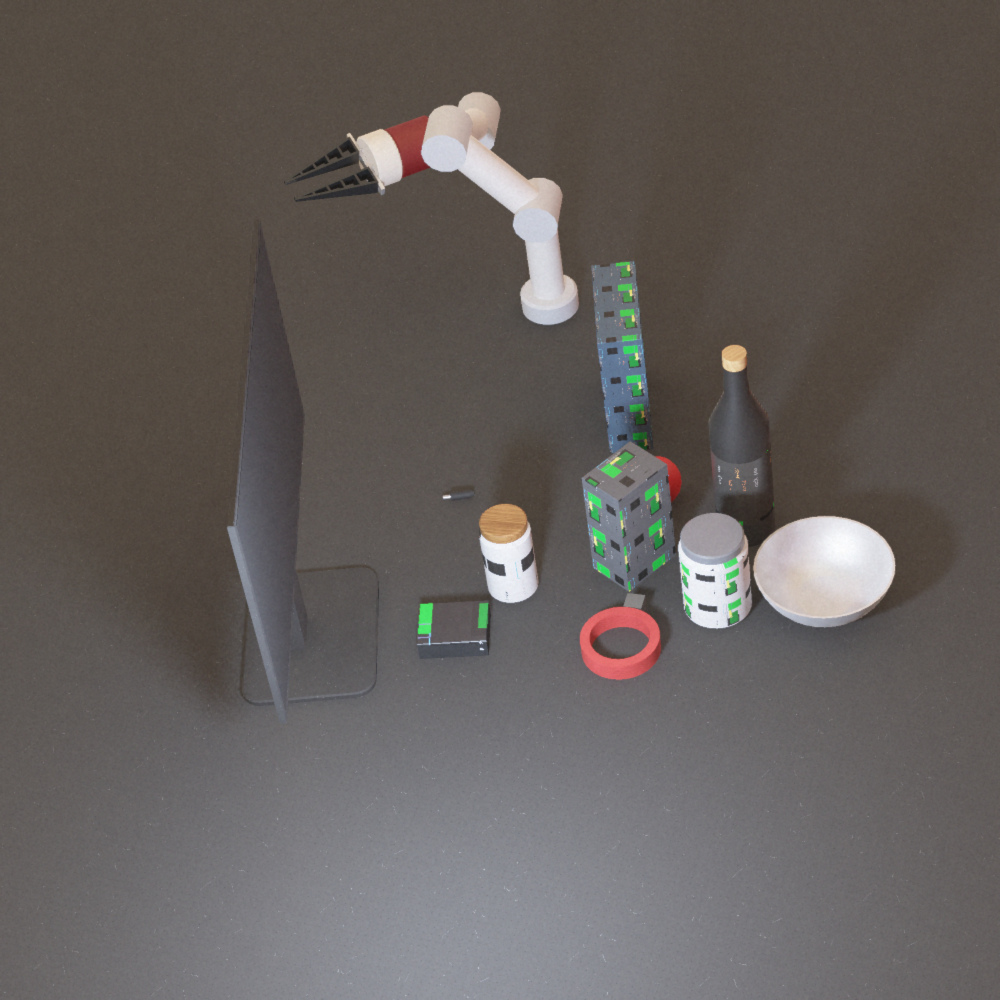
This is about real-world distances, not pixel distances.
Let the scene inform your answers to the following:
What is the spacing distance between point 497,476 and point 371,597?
0.884 feet

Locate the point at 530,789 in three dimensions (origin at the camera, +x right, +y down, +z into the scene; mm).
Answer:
(36, 346, 3077)

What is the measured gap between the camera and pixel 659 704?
3.15m

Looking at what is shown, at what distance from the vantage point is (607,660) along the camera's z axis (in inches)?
125.06

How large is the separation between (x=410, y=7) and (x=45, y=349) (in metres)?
0.95

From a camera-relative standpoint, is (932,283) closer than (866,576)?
No

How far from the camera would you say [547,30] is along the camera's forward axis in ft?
13.77

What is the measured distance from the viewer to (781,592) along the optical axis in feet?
10.63

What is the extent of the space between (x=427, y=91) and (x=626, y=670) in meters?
1.30

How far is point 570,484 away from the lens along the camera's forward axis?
343.9 centimetres

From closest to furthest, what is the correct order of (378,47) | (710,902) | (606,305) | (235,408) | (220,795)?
(710,902)
(220,795)
(606,305)
(235,408)
(378,47)

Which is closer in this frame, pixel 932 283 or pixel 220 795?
pixel 220 795

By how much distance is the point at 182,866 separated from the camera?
3.06 meters

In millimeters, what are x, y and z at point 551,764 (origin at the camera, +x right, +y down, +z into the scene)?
(62, 318, 3101)

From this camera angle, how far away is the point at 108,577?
341.5 centimetres

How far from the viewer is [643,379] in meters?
3.38

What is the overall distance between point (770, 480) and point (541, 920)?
67.0 centimetres

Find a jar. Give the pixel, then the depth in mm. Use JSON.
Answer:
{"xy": [508, 553], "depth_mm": 3227}
